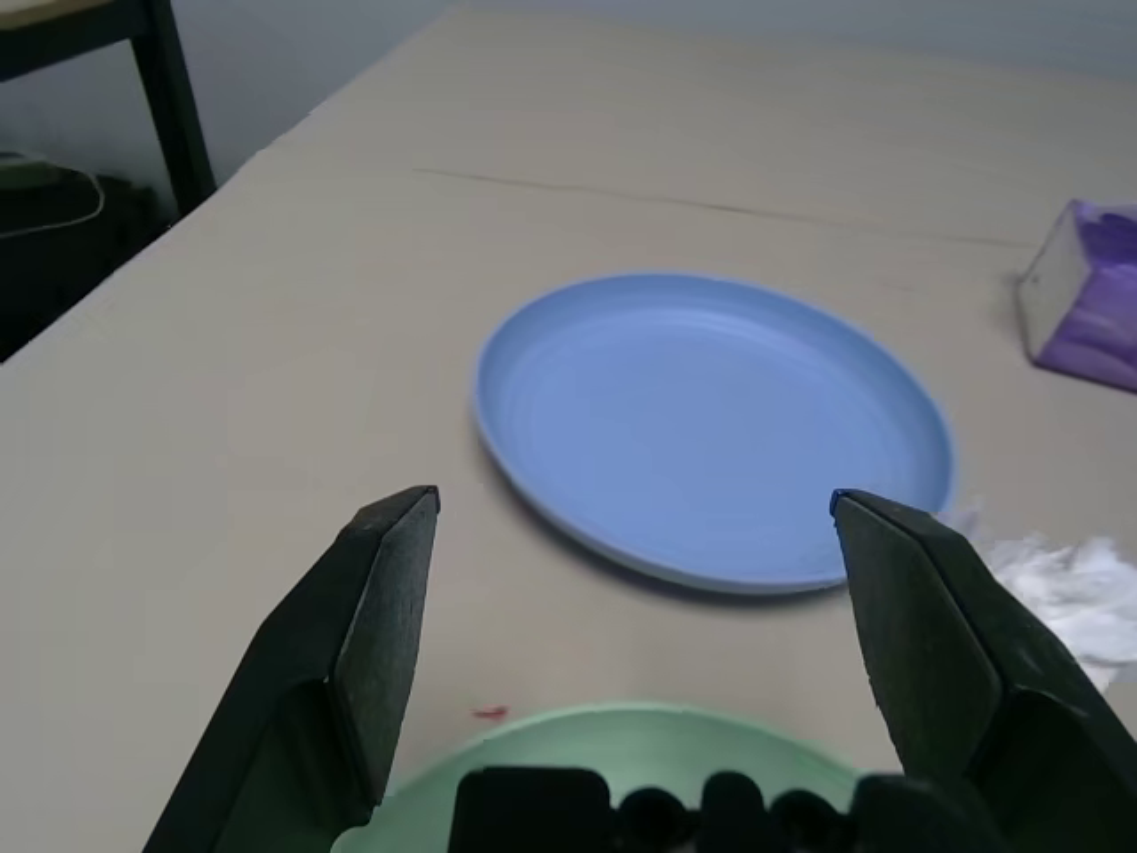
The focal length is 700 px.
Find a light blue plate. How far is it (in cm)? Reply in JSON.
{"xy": [711, 427], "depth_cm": 29.3}
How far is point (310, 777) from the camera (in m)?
0.076
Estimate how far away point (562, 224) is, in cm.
43.7
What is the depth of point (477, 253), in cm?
40.2
